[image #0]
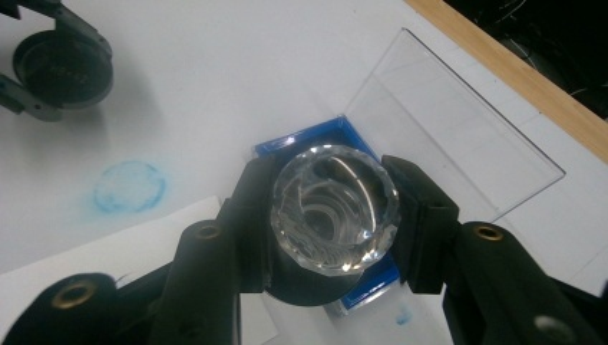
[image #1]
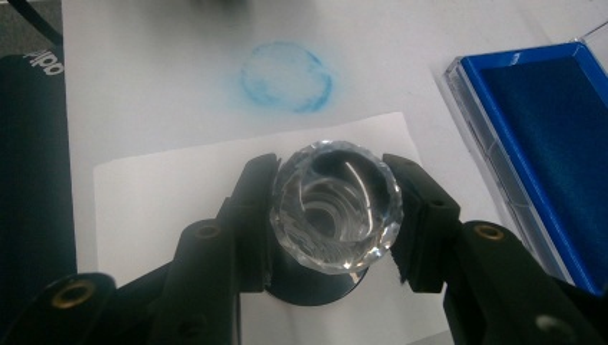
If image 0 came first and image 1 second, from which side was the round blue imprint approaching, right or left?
left

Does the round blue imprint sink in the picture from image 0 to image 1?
no

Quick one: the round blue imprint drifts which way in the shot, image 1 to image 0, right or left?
left

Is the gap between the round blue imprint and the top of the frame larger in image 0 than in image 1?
yes

